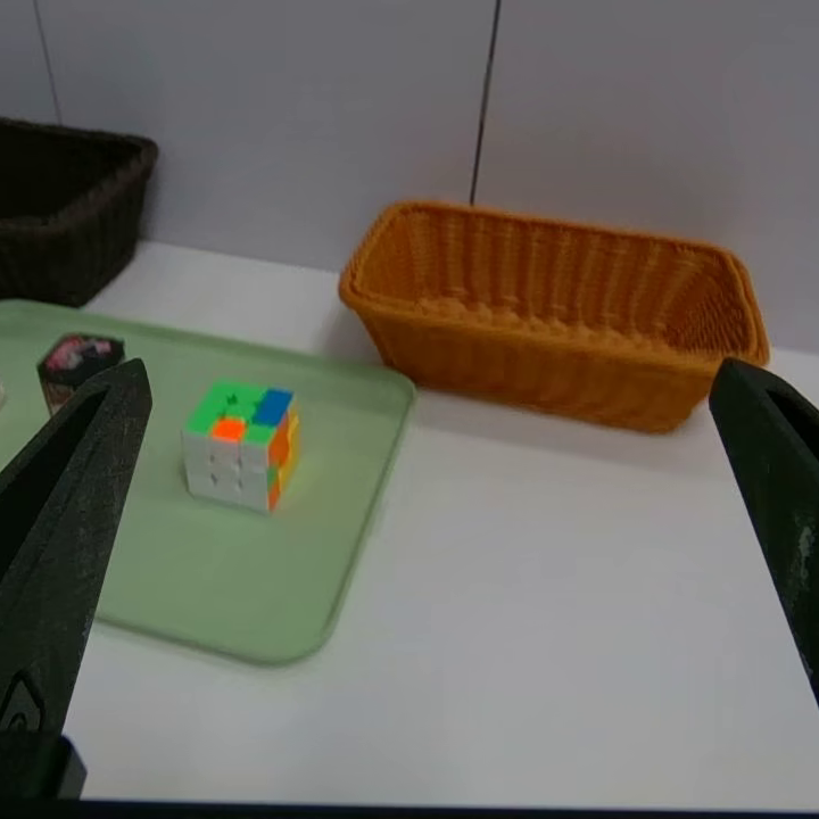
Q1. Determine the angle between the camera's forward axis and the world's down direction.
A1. 52 deg

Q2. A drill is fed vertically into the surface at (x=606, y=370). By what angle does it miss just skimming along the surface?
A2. 27 deg

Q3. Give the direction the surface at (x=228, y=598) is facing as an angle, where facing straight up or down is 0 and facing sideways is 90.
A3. 1 deg

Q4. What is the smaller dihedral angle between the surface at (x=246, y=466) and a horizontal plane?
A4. 89 deg

